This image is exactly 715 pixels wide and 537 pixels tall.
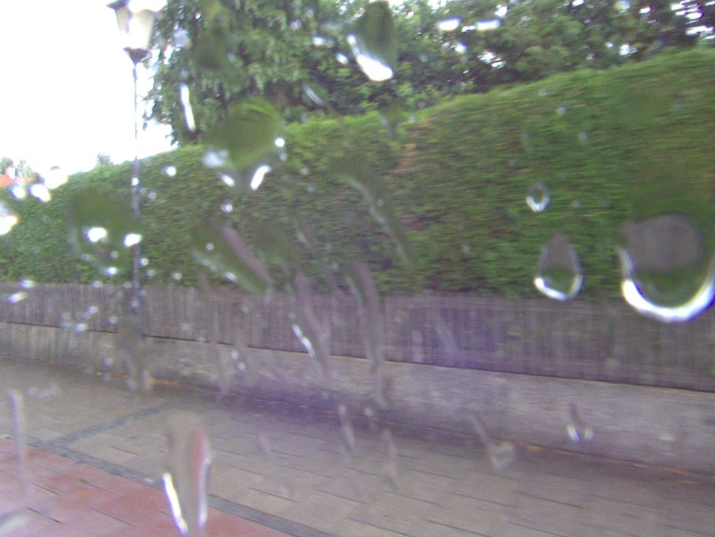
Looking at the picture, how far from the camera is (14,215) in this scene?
7681 mm

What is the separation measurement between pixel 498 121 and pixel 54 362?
640 cm

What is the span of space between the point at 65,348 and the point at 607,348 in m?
6.44

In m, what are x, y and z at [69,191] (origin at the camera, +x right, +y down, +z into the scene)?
(-3.86, -1.00, 6.90)

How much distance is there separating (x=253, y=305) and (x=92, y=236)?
9.39 ft

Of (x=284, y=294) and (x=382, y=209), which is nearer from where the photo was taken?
(x=382, y=209)

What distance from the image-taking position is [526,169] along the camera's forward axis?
12.3ft

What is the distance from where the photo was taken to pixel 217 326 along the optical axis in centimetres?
548

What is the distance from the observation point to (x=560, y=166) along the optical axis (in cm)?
365

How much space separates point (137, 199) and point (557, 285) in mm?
4556

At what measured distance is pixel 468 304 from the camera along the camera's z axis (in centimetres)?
406

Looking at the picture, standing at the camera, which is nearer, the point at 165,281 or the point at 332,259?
the point at 332,259

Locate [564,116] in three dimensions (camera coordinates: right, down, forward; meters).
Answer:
(1.41, -1.00, 3.62)

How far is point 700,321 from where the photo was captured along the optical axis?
3312mm

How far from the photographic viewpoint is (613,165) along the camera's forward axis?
3444mm

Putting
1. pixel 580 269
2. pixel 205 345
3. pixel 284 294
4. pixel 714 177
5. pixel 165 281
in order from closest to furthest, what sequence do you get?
pixel 714 177
pixel 580 269
pixel 284 294
pixel 205 345
pixel 165 281

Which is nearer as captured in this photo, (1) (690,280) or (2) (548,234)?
(1) (690,280)

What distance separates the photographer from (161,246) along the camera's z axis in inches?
231

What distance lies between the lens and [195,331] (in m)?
5.64

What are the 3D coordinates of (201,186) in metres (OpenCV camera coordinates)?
(-1.65, -0.83, 5.48)

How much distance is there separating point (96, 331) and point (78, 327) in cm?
47

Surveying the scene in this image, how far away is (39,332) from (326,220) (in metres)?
5.10

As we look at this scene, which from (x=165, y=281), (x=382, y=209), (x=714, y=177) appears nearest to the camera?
(x=714, y=177)
